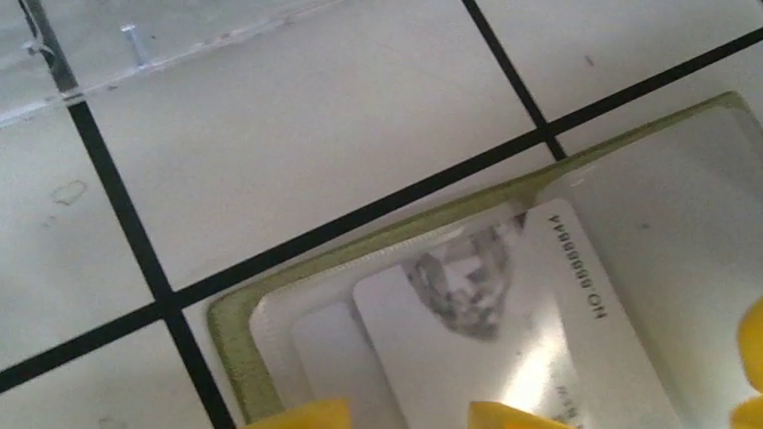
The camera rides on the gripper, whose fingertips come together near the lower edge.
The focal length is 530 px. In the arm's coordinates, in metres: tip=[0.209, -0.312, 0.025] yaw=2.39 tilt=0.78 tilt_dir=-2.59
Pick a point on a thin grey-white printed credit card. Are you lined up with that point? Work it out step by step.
Thin grey-white printed credit card: pixel (509, 339)
Going straight down, the gripper lands at: (391, 422)
Error right in the picture ~ 0.026 m
Error up in the picture ~ 0.018 m
Picture right, in the arm's axes = (cos(yaw), sin(yaw)) = (cos(2.39), sin(2.39)) = (-0.731, 0.683)
Picture up, in the arm's axes = (-sin(yaw), cos(yaw)) = (-0.683, -0.731)
Move = error right * picture right + error up * picture up = 0.026 * (-0.731, 0.683) + 0.018 * (-0.683, -0.731) = (-0.031, 0.005) m
Goal = tip + move = (0.209, -0.312) + (-0.031, 0.005) = (0.178, -0.307) m
Distance to move = sqrt((-0.031)**2 + 0.005**2) = 0.031 m
Lined up (within 0.02 m)? 0.031 >= 0.02, so no
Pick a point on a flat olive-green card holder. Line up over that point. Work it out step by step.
Flat olive-green card holder: pixel (236, 344)
Going straight down, the gripper lands at: (391, 422)
Error right in the picture ~ -0.031 m
Error up in the picture ~ 0.015 m
Picture right, in the arm's axes = (cos(yaw), sin(yaw)) = (cos(2.39), sin(2.39)) = (-0.731, 0.683)
Picture up, in the arm's axes = (-sin(yaw), cos(yaw)) = (-0.683, -0.731)
Move = error right * picture right + error up * picture up = -0.031 * (-0.731, 0.683) + 0.015 * (-0.683, -0.731) = (0.012, -0.032) m
Goal = tip + move = (0.209, -0.312) + (0.012, -0.032) = (0.221, -0.344) m
Distance to move = sqrt(0.012**2 + (-0.032)**2) = 0.034 m
Lined up before the move (within 0.02 m)? 0.034 >= 0.02, so no
